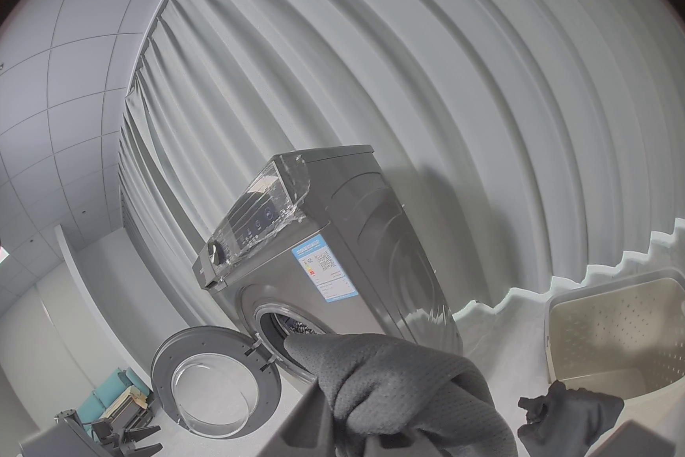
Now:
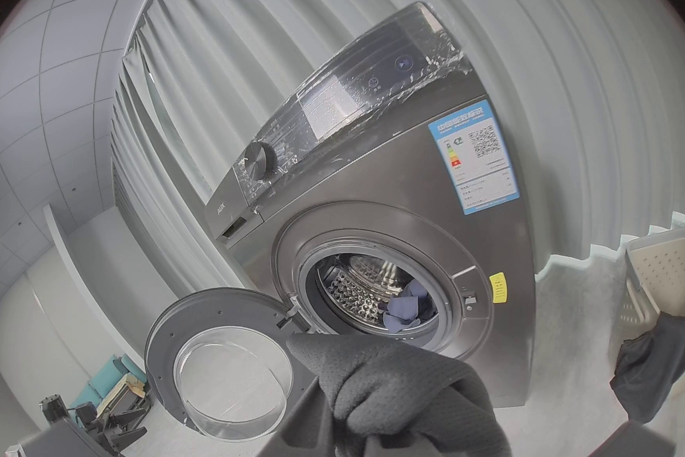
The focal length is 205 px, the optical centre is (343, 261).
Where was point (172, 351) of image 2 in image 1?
[170, 369]
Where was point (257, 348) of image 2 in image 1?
[230, 370]
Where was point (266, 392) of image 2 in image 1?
[237, 405]
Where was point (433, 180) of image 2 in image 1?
[304, 280]
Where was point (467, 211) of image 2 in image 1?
[327, 300]
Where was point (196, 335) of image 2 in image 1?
[187, 358]
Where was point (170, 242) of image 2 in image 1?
[174, 268]
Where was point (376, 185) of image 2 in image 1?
[277, 279]
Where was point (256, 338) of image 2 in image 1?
[230, 363]
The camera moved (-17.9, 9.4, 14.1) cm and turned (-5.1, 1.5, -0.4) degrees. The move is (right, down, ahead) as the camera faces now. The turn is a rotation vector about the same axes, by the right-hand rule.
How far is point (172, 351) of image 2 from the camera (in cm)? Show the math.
Same point in image 1: (170, 369)
Lens distortion: too large to triangulate
Depth ≈ 36.1 cm
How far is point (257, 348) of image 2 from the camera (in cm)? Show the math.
Same point in image 1: (230, 370)
Lens distortion: too large to triangulate
Depth ≈ 44.9 cm
